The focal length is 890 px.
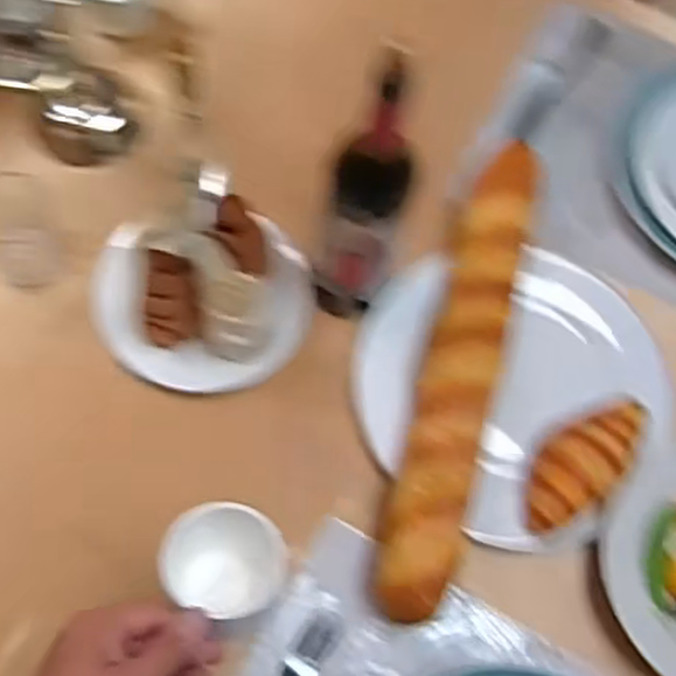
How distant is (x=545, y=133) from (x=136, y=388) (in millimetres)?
544

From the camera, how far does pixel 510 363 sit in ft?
2.797

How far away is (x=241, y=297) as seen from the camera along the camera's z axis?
74.9 centimetres

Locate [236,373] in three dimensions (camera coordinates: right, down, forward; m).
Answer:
(-0.092, 0.032, 0.801)

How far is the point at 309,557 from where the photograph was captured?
0.756m

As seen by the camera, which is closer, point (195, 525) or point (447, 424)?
point (195, 525)

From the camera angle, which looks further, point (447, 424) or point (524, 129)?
point (524, 129)

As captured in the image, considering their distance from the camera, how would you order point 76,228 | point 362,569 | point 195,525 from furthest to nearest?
point 76,228, point 362,569, point 195,525

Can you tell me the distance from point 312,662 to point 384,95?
17.71 inches

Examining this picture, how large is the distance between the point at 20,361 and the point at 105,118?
0.875 feet

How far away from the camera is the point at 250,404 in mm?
801

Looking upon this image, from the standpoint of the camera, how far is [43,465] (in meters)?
0.769

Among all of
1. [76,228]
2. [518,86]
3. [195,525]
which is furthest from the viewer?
[518,86]

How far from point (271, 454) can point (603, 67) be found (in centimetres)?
56.9

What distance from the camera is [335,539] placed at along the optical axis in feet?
2.491

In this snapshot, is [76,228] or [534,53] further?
[534,53]

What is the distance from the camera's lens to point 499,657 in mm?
748

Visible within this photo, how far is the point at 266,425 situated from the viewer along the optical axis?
0.792 m

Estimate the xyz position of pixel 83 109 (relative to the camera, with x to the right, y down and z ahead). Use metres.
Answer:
(-0.255, -0.228, 0.893)

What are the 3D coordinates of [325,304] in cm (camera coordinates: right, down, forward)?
(-1.3, -3.1, 84.3)

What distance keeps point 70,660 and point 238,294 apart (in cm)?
34.7

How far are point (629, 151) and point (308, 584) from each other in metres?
0.544

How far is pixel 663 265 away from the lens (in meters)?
0.921
